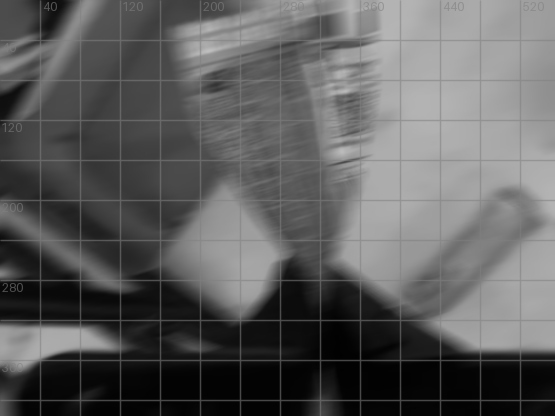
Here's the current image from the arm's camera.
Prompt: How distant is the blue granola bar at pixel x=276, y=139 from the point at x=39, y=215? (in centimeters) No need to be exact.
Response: Roughly 32 centimeters.

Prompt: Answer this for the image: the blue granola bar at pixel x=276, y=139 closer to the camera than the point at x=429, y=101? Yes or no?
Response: Yes.

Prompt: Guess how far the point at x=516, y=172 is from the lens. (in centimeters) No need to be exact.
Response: Roughly 31 centimeters.

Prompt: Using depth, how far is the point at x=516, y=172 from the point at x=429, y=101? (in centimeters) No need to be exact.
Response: Roughly 9 centimeters.

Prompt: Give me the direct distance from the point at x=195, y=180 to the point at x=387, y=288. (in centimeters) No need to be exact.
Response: Roughly 19 centimeters.

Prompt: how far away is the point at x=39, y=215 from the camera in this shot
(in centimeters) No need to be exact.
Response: Roughly 33 centimeters.

